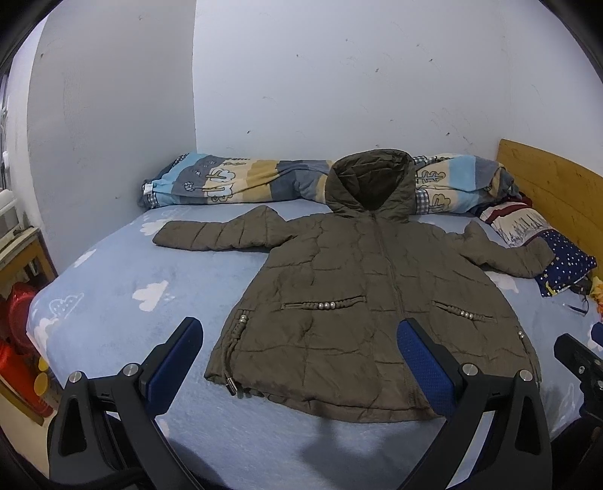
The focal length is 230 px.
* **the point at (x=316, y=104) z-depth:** 1052mm
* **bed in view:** yes
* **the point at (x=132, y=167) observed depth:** 762mm
